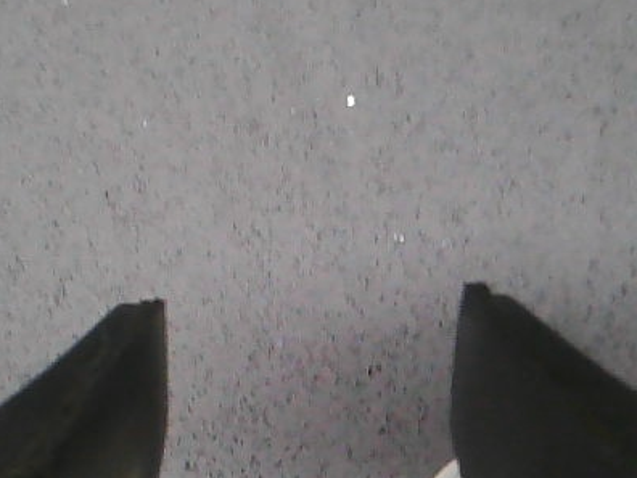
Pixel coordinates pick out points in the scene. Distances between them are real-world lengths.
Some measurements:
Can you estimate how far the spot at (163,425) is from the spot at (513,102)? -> 35.9 cm
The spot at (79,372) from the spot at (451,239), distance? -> 33.8 cm
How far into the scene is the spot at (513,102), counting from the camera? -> 43.8 cm
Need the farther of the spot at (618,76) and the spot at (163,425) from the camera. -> the spot at (618,76)
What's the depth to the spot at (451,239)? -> 41.8 cm
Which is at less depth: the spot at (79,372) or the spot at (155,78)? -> the spot at (79,372)
